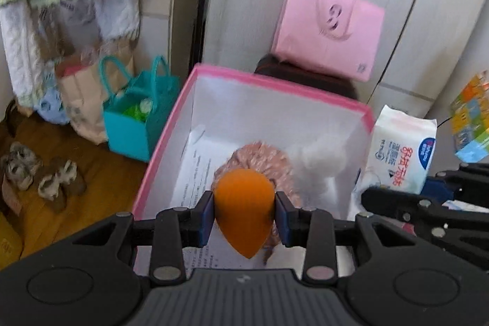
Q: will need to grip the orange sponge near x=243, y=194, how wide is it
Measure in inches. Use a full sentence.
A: The breadth of the orange sponge near x=243, y=194 is about 1.2 inches.
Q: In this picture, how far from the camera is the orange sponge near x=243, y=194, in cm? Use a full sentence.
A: The range from the camera to the orange sponge near x=243, y=194 is 13.6 centimeters.
